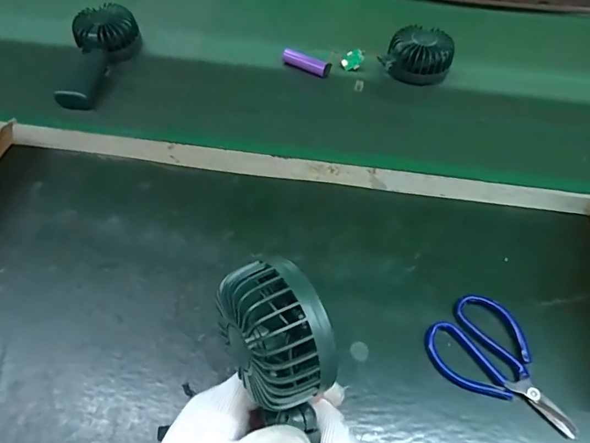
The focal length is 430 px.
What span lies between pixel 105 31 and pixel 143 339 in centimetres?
43.0

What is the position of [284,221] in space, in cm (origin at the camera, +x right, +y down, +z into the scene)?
(-1.1, 0.0, 44.4)

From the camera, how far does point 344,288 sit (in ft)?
1.350

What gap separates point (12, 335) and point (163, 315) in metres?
0.131

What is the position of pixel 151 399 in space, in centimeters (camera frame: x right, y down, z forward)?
(-12.0, 14.9, 36.1)

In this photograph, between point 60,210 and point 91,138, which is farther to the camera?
point 91,138

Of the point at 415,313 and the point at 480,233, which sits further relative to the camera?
the point at 480,233

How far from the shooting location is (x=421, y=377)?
36.5 centimetres

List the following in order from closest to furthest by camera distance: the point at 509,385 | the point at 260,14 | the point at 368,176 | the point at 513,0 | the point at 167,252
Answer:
the point at 509,385 < the point at 167,252 < the point at 368,176 < the point at 513,0 < the point at 260,14

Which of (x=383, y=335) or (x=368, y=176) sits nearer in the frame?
(x=383, y=335)

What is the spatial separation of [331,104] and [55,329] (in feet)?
1.342

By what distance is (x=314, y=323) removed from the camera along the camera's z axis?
0.767 feet

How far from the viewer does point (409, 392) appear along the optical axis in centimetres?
36.0

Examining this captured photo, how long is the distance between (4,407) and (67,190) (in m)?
0.221

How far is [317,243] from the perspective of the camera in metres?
0.431

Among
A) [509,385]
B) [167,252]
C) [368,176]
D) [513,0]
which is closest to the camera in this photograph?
[509,385]

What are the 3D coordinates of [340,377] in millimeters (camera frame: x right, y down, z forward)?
(39, 133, 370)

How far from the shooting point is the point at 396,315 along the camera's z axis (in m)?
0.396

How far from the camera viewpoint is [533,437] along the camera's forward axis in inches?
13.47

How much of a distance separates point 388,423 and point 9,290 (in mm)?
361

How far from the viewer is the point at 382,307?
1.316ft

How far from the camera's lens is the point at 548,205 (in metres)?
0.465

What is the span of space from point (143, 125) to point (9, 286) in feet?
0.873
